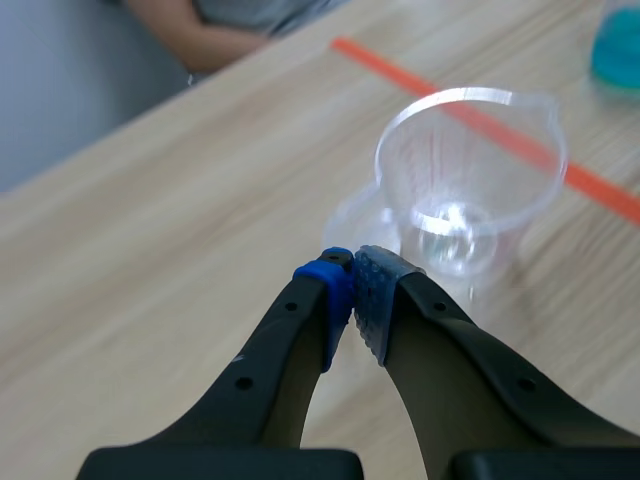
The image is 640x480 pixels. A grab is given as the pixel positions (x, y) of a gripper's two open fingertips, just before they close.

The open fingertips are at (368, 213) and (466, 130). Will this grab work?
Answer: Yes

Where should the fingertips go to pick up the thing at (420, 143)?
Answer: [[355, 195], [469, 128]]

